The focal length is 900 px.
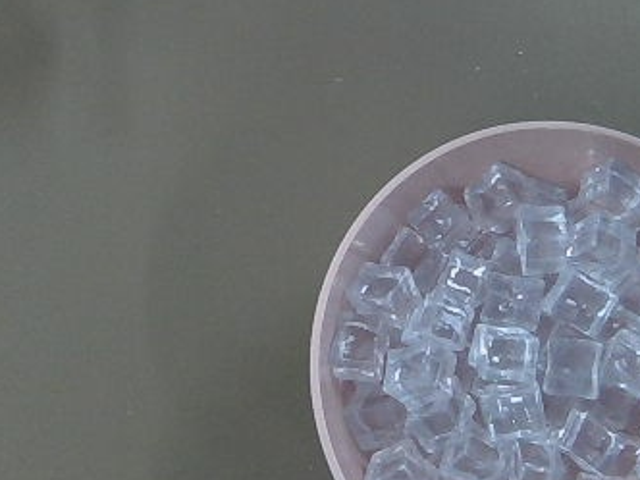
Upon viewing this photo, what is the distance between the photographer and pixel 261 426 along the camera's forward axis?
433 millimetres

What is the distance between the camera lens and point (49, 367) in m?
0.436

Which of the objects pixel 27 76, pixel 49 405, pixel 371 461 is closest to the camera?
pixel 371 461

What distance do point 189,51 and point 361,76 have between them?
0.091 metres

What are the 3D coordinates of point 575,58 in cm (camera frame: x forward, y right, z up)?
(48.0, 13.9, 9.8)

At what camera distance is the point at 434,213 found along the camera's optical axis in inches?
15.46

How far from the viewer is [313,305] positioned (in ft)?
1.465

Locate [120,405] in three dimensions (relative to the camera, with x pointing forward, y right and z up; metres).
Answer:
(0.433, -0.095, -0.079)

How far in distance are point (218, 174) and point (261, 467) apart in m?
0.147

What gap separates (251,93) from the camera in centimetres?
47.0

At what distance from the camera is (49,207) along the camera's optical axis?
1.489ft

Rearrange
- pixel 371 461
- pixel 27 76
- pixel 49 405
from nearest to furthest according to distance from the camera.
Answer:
1. pixel 371 461
2. pixel 49 405
3. pixel 27 76

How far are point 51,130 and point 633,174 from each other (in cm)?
28.5

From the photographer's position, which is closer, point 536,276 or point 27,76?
point 536,276

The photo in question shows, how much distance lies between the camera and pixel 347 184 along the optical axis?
461 millimetres

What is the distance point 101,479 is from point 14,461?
4.1 centimetres

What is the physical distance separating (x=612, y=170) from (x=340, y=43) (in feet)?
0.553

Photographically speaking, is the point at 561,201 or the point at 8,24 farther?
the point at 8,24

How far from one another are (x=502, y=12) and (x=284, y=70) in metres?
0.124

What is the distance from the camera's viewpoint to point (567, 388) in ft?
1.244

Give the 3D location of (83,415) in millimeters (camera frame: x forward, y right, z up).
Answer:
(432, -112, -83)

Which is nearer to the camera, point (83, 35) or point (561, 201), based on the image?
point (561, 201)

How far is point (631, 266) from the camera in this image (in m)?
0.383
